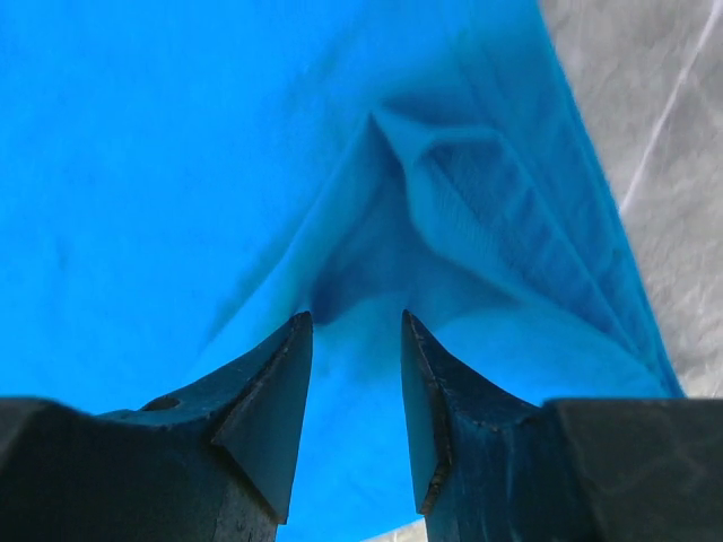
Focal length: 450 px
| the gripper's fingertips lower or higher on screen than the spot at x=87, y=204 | Lower. |
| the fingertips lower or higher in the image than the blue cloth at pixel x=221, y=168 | Lower. |
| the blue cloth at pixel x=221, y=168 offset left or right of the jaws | Left: 4 centimeters. |
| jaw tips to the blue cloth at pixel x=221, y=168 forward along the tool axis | 3 centimeters. |
